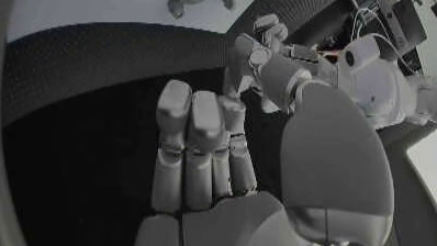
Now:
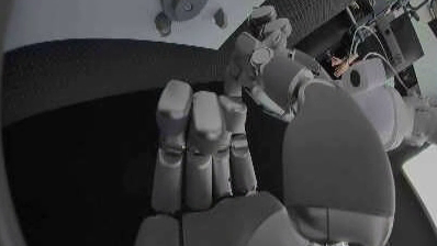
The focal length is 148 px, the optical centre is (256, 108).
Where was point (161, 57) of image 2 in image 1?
[172, 41]
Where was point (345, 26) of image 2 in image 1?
[347, 10]
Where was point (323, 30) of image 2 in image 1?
[325, 14]
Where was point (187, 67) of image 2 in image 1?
[195, 51]
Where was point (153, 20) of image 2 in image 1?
[166, 3]
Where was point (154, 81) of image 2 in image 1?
[163, 66]
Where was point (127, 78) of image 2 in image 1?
[138, 63]
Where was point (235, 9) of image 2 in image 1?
out of view
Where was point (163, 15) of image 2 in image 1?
out of view
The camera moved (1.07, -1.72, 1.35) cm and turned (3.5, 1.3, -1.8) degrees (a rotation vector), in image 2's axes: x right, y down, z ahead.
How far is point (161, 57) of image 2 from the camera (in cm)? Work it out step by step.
Same point in image 1: (172, 41)
Lens distortion: too large to triangulate
Depth by eye ≈ 23.5 cm
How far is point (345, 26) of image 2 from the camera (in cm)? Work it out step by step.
Same point in image 1: (347, 10)
Lens distortion: too large to triangulate
Depth by eye ≈ 99.8 cm
